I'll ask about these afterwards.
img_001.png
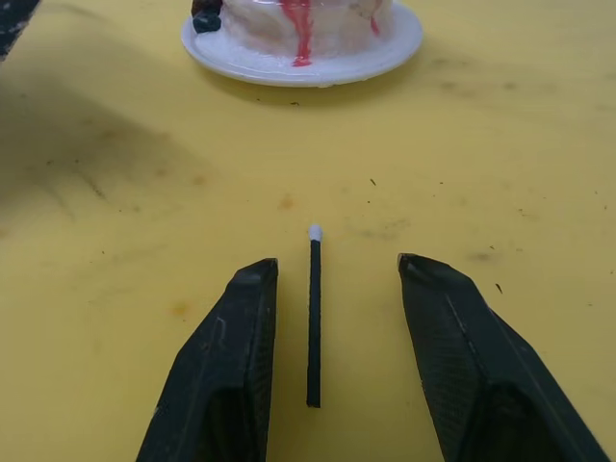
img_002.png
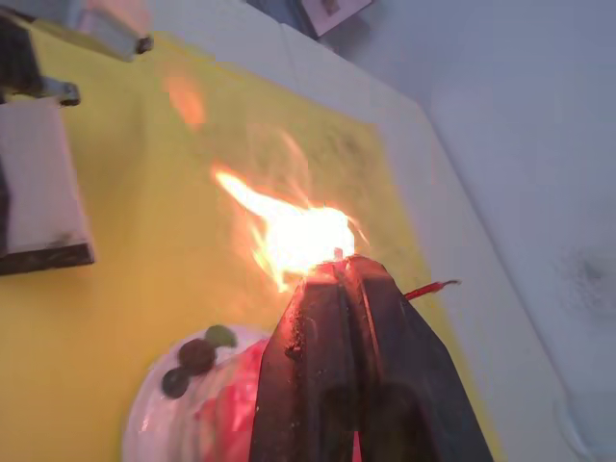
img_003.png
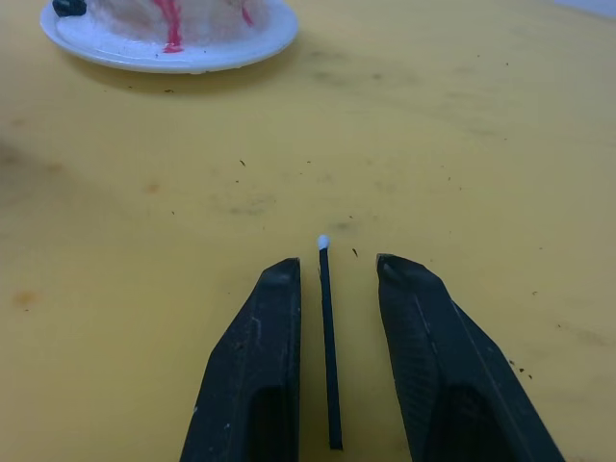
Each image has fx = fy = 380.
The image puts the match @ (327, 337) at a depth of four inches.
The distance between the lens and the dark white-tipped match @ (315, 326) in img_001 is four inches.
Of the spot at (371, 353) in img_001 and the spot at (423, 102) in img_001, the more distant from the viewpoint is the spot at (423, 102) in img_001.
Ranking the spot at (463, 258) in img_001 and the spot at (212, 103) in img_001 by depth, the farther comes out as the spot at (212, 103) in img_001.
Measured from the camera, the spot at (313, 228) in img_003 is five inches away.
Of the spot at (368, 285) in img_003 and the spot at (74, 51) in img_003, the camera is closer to the spot at (368, 285) in img_003.
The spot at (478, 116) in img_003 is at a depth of seven inches.
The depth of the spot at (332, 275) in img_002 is three inches.
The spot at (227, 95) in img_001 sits seven inches from the camera.
